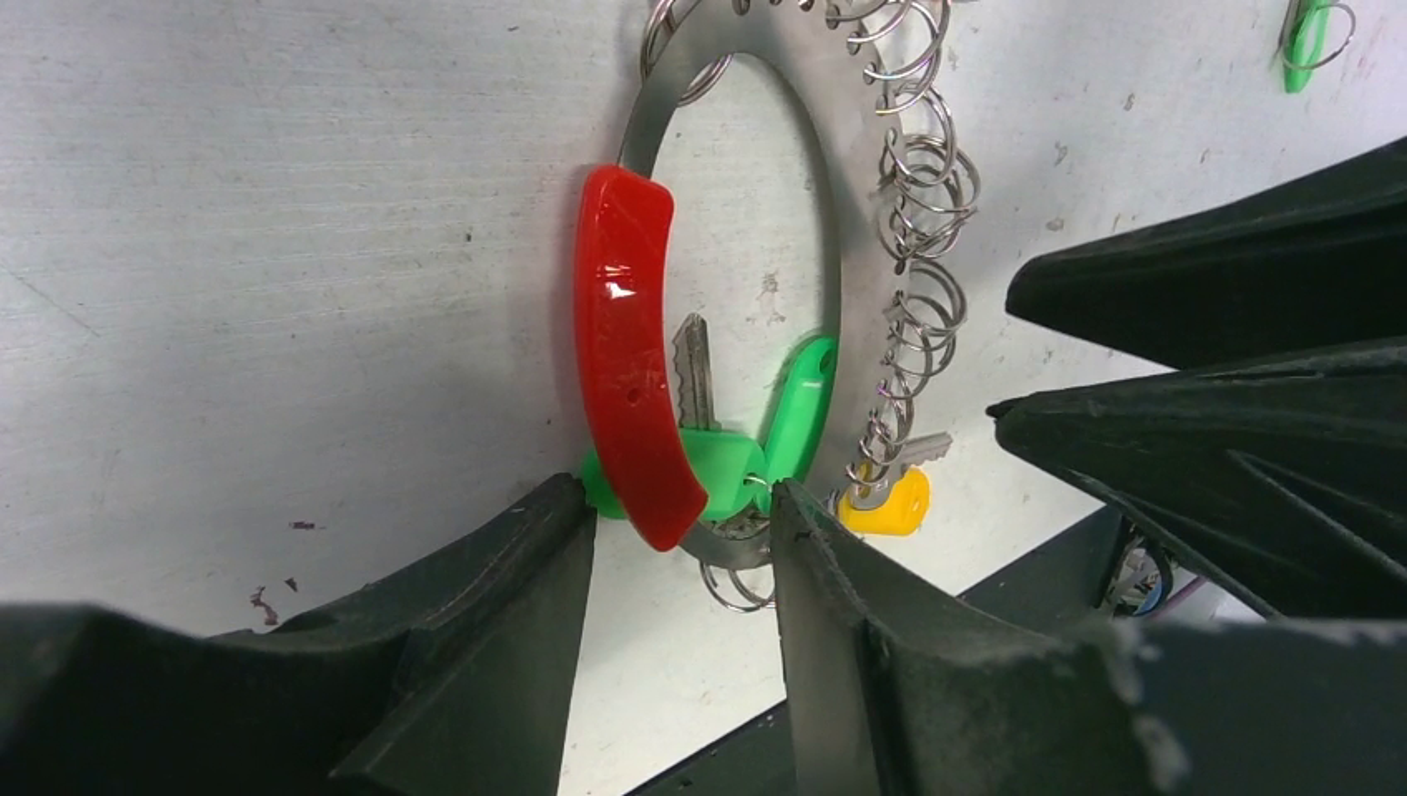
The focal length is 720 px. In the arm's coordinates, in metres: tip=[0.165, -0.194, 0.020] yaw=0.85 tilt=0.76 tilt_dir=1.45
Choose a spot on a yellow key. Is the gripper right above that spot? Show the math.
Yellow key: at (891, 521)
Where the gripper would land: (672, 486)
Offset right in the image ≈ 0.092 m
Offset up in the image ≈ -0.055 m
Image right, in the arm's axes = (cos(yaw), sin(yaw)) = (cos(0.85), sin(0.85)) = (0.660, 0.751)
Image up, in the arm's axes = (-sin(yaw), cos(yaw)) = (-0.751, 0.660)
Move = offset right × image right + offset up × image up = 0.092 × (0.660, 0.751) + (-0.055) × (-0.751, 0.660) = (0.102, 0.033) m
New position = tip + move = (0.165, -0.194) + (0.102, 0.033) = (0.267, -0.161) m
Length of the move = √(0.102² + 0.033²) = 0.107 m
Lined up (within 0.02 m)? 0.107 ≥ 0.02, so no
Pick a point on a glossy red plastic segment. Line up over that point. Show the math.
Glossy red plastic segment: at (628, 206)
Where the gripper would land: (672, 486)
Offset right in the image ≈ -0.005 m
Offset up in the image ≈ 0.058 m
Image right, in the arm's axes = (cos(yaw), sin(yaw)) = (cos(0.85), sin(0.85)) = (0.660, 0.751)
Image up, in the arm's axes = (-sin(yaw), cos(yaw)) = (-0.751, 0.660)
Move = offset right × image right + offset up × image up = -0.005 × (0.660, 0.751) + 0.058 × (-0.751, 0.660) = (-0.047, 0.035) m
New position = tip + move = (0.165, -0.194) + (-0.047, 0.035) = (0.118, -0.159) m
Length of the move = √((-0.047)² + 0.035²) = 0.059 m
Already lined up (within 0.02 m)? 0.059 ≥ 0.02, so no
